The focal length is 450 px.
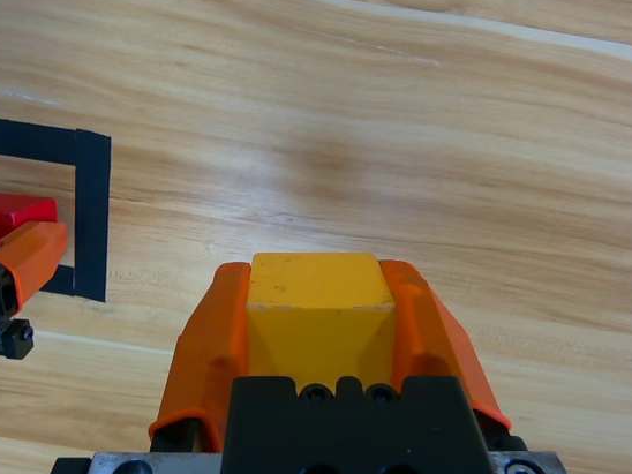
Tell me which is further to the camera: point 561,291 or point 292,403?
point 561,291

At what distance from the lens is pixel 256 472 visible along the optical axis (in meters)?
0.065

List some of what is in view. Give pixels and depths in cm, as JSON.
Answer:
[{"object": "yellow cube", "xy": [320, 314], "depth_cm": 11.7}]

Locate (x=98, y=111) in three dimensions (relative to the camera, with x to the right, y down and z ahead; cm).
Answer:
(-11.9, -6.8, 24.3)

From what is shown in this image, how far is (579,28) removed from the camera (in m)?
0.235

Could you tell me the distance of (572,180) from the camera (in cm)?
25.8

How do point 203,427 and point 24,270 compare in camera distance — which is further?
point 24,270

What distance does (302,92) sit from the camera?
0.793ft

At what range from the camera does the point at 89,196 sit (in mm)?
256

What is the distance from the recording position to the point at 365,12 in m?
0.231

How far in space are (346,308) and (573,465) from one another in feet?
0.984

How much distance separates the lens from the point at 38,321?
278mm

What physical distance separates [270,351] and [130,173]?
0.175 metres

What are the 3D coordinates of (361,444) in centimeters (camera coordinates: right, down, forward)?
(0.7, 3.2, 6.9)

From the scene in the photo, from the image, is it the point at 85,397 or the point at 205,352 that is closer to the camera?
the point at 205,352

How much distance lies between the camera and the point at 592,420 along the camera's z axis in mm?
305

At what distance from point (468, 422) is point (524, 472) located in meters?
0.014

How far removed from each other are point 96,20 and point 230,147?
0.092 m
